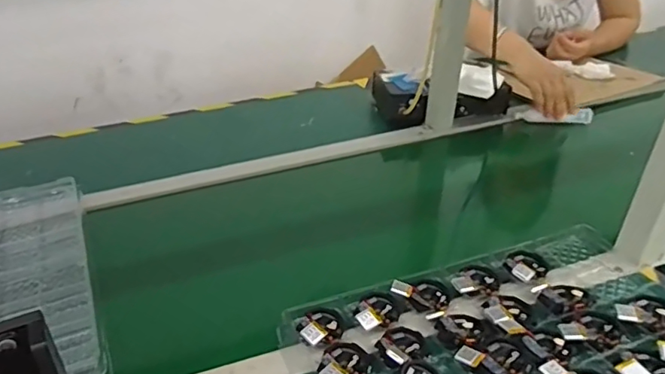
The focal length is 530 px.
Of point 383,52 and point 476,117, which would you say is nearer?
point 476,117

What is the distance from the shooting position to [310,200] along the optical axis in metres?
0.880

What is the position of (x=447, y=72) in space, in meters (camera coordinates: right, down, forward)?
(0.204, -0.205, 1.016)

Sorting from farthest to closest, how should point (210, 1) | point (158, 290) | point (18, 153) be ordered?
1. point (210, 1)
2. point (18, 153)
3. point (158, 290)

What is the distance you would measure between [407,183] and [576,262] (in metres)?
0.379

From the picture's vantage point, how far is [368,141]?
1.045 metres

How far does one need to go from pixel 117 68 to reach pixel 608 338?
5.765 ft

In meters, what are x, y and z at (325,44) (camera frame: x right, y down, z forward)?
(-0.039, -0.568, 2.172)

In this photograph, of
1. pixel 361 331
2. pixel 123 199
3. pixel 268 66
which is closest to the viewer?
pixel 361 331

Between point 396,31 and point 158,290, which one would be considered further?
point 396,31

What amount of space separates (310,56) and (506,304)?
1717 mm

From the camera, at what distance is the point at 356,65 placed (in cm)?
229.4

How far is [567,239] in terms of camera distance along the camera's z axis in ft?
2.454

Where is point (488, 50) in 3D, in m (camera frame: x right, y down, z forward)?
(0.269, -0.239, 1.000)

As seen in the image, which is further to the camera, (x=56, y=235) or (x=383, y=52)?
(x=383, y=52)

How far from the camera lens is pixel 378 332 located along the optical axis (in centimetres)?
58.9

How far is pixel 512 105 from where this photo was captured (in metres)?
1.103

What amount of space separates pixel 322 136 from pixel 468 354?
0.628m

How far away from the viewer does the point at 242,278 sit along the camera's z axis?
0.749 metres

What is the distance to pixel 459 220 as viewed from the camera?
3.792 feet

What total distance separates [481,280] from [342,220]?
268 millimetres

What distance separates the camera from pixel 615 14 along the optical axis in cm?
147.0

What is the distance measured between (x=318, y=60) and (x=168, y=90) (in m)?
0.629
